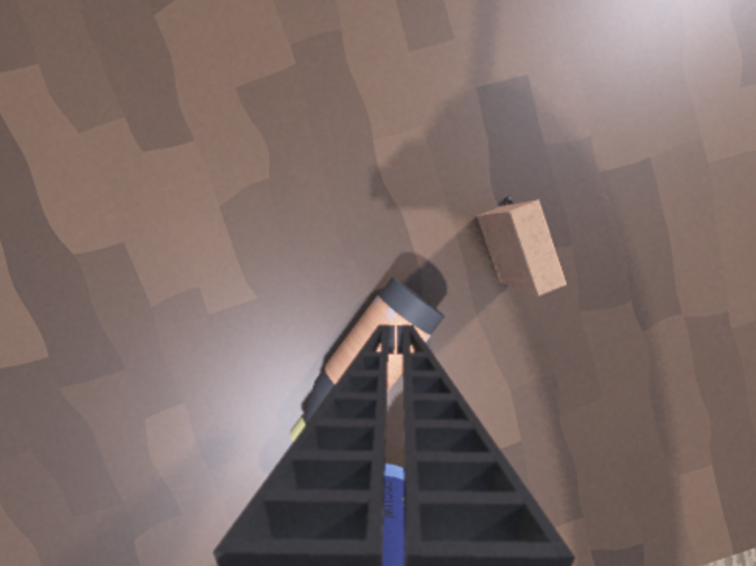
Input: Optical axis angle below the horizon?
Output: Approximately 83 degrees.
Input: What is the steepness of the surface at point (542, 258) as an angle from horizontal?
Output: Approximately 0 degrees.
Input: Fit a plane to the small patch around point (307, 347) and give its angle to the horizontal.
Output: Approximately 0 degrees.
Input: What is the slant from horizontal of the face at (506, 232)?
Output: Approximately 90 degrees.
